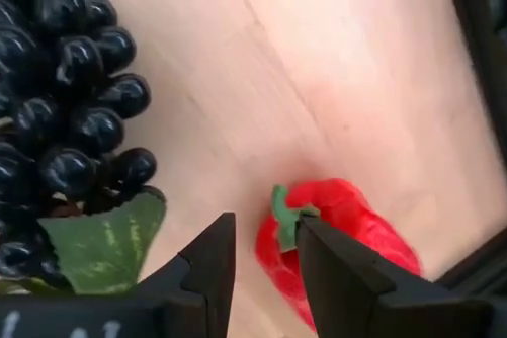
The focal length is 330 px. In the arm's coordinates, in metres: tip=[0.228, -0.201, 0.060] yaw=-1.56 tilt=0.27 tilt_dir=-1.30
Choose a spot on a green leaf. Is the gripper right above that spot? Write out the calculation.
Green leaf: at (102, 242)
Going straight down, the gripper lands at: (220, 179)
Error right in the image ≈ -0.054 m
Error up in the image ≈ -0.002 m
Image right, in the arm's axes = (cos(yaw), sin(yaw)) = (cos(-1.56), sin(-1.56)) = (0.011, -1.000)
Image up, in the arm's axes = (-sin(yaw), cos(yaw)) = (1.000, 0.011)
Move = error right × image right + error up × image up = -0.054 × (0.011, -1.000) + (-0.002) × (1.000, 0.011) = (-0.003, 0.054) m
New position = tip + move = (0.228, -0.201) + (-0.003, 0.054) = (0.225, -0.147) m
Length of the move = √((-0.003)² + 0.054²) = 0.054 m
Lined up (within 0.02 m)? 0.054 ≥ 0.02, so no
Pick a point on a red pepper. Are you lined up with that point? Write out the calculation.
Red pepper: at (329, 197)
Going straight down, the gripper lands at: (220, 179)
Error right in the image ≈ 0.046 m
Error up in the image ≈ -0.002 m
Image right, in the arm's axes = (cos(yaw), sin(yaw)) = (cos(-1.56), sin(-1.56)) = (0.011, -1.000)
Image up, in the arm's axes = (-sin(yaw), cos(yaw)) = (1.000, 0.011)
Move = error right × image right + error up × image up = 0.046 × (0.011, -1.000) + (-0.002) × (1.000, 0.011) = (-0.001, -0.046) m
New position = tip + move = (0.228, -0.201) + (-0.001, -0.046) = (0.227, -0.247) m
Length of the move = √((-0.001)² + (-0.046)²) = 0.046 m
Lined up (within 0.02 m)? 0.046 ≥ 0.02, so no
